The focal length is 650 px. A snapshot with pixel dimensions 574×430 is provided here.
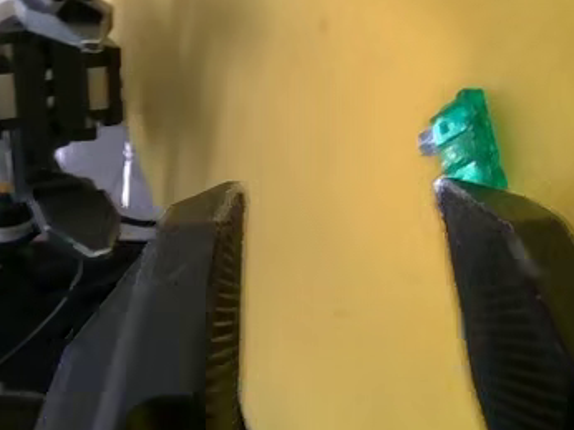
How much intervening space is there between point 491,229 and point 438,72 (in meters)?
0.051

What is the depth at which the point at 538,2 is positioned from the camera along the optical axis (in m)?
0.099

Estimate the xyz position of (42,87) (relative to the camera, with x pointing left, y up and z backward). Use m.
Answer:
(0.098, 0.051, -0.258)

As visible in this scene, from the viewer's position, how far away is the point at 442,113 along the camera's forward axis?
11.7cm

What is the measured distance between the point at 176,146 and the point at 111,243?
0.046 metres

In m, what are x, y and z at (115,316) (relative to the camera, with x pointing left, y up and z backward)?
(0.018, -0.010, -0.070)

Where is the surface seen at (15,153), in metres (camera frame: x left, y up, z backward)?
(0.110, 0.025, -0.264)

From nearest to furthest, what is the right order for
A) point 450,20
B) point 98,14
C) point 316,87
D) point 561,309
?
point 561,309
point 450,20
point 316,87
point 98,14

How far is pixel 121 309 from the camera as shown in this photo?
0.229 ft

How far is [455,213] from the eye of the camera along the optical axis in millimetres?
95

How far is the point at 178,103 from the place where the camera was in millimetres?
262

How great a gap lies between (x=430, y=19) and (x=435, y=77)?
11 millimetres

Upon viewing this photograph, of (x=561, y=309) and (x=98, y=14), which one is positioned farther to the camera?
(x=98, y=14)

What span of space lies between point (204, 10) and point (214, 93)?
30mm

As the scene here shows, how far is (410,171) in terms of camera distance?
13.2 centimetres

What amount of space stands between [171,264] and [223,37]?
0.516 ft

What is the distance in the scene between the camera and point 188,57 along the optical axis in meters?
0.247

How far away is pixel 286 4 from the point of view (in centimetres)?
17.6

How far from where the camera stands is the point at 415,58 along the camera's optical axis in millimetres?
127

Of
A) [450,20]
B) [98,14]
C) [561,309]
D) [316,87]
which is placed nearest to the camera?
[561,309]

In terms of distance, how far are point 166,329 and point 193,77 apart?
0.626ft

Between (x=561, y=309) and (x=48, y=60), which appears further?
(x=48, y=60)
